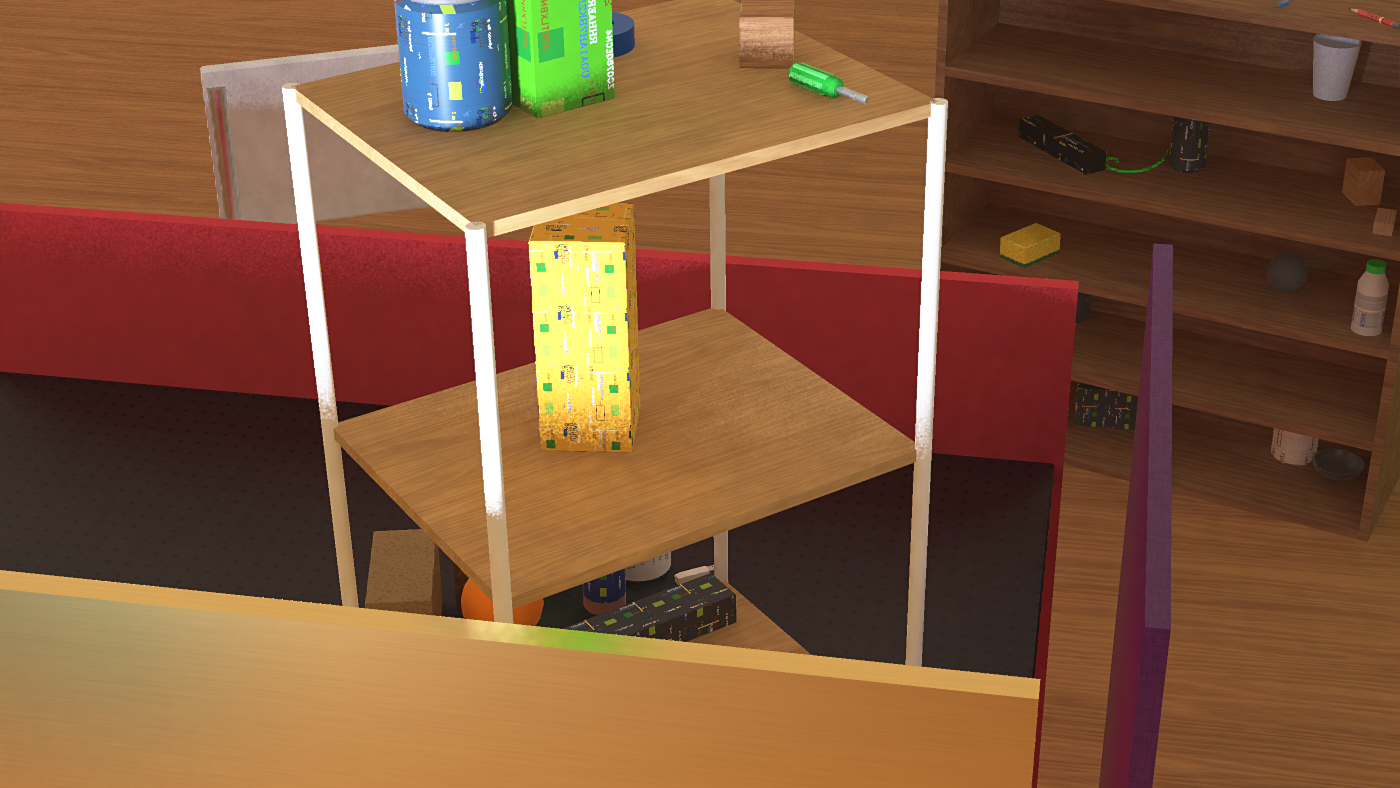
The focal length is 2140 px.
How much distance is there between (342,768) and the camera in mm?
1413

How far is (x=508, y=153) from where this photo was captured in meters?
1.578

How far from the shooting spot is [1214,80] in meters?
3.540

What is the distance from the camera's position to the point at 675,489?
1.757m

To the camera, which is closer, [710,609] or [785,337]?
[710,609]

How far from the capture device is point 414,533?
7.019 ft

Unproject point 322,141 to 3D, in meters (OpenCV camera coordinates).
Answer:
(-0.596, -0.398, 3.373)

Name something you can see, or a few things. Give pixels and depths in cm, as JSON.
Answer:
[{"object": "box", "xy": [586, 330], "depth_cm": 175.3}, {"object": "cube", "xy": [767, 33], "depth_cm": 170.6}]

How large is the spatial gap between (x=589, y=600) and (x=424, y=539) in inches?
6.98

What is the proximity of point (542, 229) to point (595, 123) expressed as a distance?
0.140m

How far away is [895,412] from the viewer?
2411 mm

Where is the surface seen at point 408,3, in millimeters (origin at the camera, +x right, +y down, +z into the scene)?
(-215, -288, 1574)

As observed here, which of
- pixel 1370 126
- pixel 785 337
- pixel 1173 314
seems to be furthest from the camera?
pixel 1173 314

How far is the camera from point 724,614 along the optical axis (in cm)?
211.2

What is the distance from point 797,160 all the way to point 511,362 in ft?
8.786

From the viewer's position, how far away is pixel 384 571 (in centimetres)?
208.1

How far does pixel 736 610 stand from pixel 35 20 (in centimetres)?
447.5

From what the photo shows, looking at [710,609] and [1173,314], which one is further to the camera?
[1173,314]
